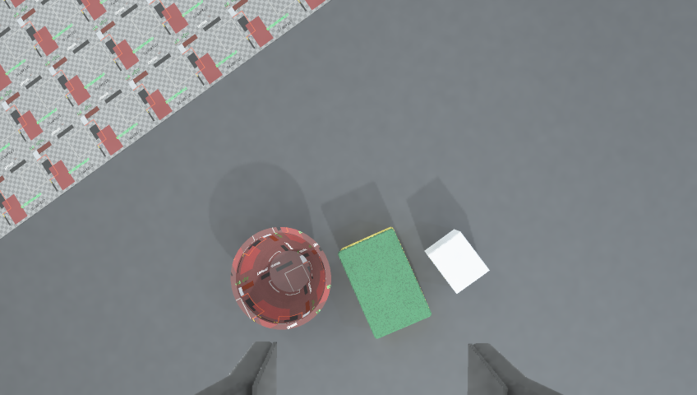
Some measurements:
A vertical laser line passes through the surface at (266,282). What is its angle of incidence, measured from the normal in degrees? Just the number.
52
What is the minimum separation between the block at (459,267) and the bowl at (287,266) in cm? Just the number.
9
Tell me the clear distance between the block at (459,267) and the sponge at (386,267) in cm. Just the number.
2
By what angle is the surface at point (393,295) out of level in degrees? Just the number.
0
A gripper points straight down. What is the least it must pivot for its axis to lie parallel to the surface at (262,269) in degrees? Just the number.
37
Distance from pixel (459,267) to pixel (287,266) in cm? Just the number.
17
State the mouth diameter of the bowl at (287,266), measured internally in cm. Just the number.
8
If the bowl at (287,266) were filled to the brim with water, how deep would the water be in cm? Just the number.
4
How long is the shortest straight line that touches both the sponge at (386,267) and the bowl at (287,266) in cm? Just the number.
1
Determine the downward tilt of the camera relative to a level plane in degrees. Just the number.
85
